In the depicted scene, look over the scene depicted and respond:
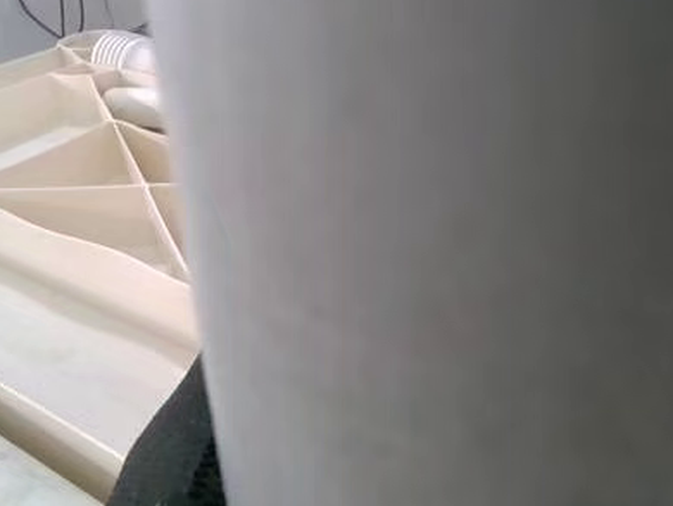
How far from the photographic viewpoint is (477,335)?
48mm

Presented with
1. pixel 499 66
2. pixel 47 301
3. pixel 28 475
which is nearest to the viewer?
pixel 499 66

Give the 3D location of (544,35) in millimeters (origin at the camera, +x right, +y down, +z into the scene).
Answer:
(12, -13, 39)

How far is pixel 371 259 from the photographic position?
48 mm

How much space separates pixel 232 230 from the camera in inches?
2.25

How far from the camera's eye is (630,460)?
5.1 centimetres

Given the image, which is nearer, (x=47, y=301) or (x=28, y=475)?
(x=28, y=475)

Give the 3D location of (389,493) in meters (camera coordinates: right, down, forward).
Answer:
(0.004, 0.018, 0.055)

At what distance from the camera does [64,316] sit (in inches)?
11.26

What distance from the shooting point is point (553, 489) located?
2.03 inches

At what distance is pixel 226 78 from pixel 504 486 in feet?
0.12

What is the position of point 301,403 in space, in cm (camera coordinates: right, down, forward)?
(-0.3, 1.2, 5.7)

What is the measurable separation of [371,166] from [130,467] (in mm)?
44

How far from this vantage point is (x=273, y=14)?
4.6 centimetres

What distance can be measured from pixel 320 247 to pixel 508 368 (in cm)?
1.5

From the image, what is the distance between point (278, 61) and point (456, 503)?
35mm

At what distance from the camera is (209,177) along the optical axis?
0.191 ft

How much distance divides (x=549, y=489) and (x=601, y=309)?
1.5 centimetres

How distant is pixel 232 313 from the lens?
61mm

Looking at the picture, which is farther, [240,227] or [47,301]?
[47,301]

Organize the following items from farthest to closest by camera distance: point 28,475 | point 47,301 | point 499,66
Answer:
1. point 47,301
2. point 28,475
3. point 499,66

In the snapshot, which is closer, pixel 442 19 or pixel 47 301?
pixel 442 19

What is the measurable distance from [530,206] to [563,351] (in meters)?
0.01
